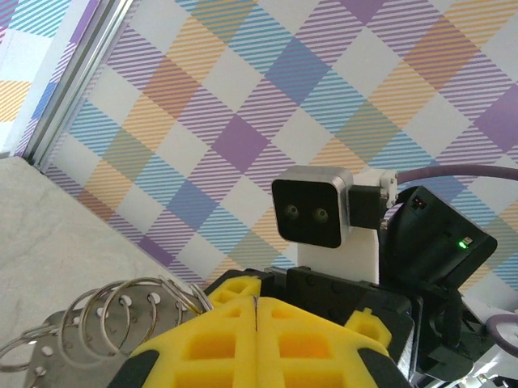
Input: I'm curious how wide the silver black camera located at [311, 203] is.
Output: Approximately 43 mm
